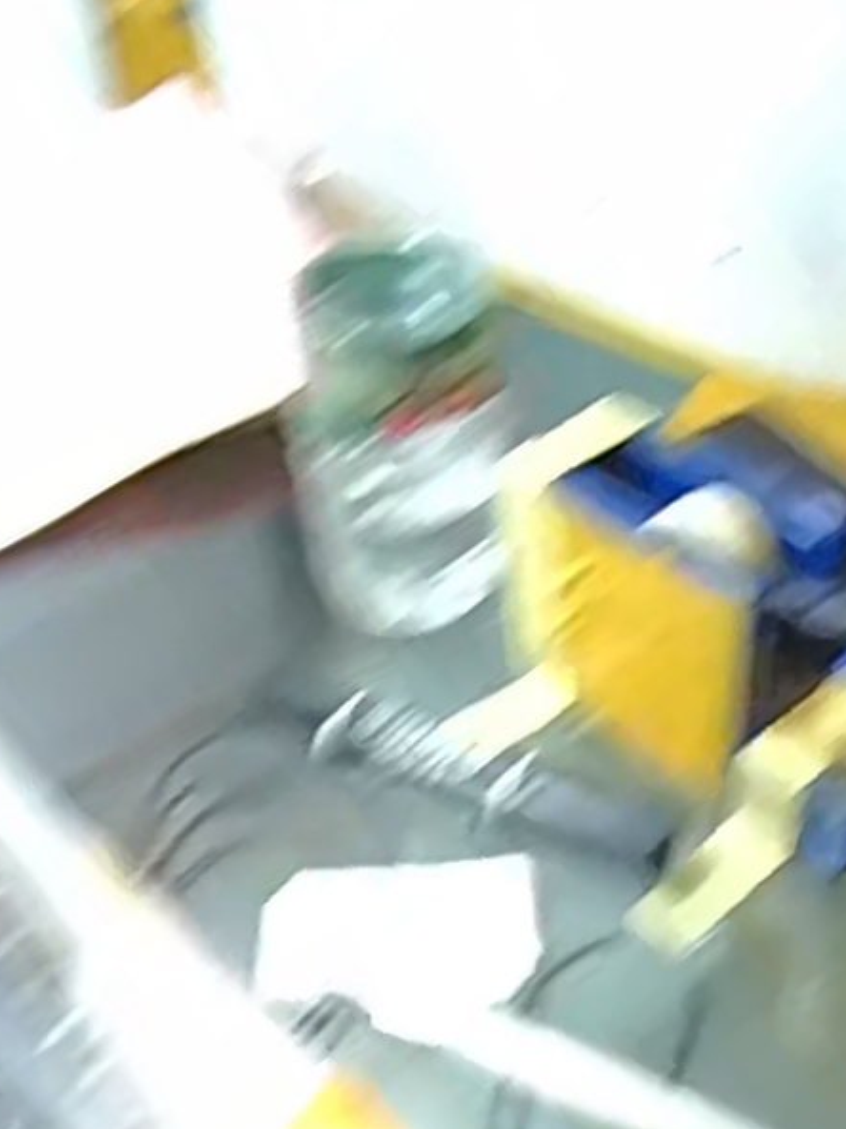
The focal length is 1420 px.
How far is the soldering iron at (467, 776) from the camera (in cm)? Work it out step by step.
Opposite edges: (321, 716), (668, 846)
Physical size parallel to the image plane ≈ 10.7 cm
Size in pixels = √((668 - 321)² + (846 - 716)²) = 371 px
Depth = focal length × physical size / size in pixels = 1420 × 10.7 / 371 = 41.0 cm
